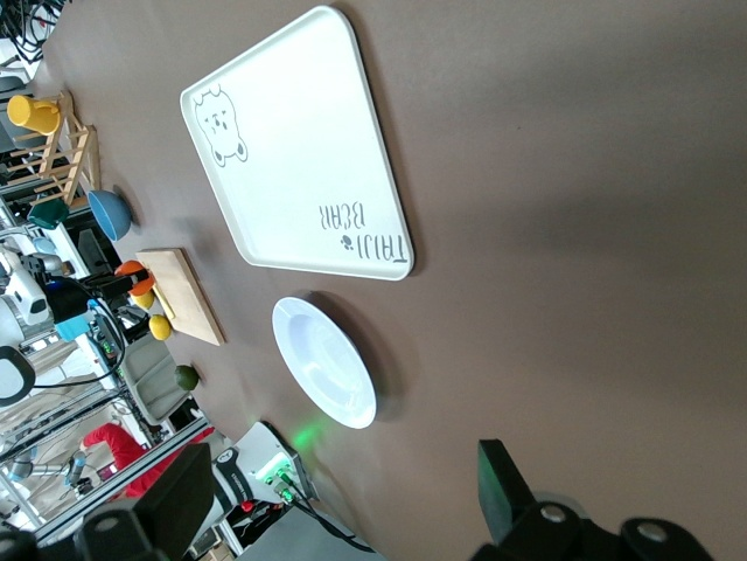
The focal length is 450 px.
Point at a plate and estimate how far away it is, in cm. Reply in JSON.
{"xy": [325, 362], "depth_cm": 69.8}
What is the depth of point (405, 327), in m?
0.53
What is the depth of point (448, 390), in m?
0.53
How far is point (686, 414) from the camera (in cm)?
33.1
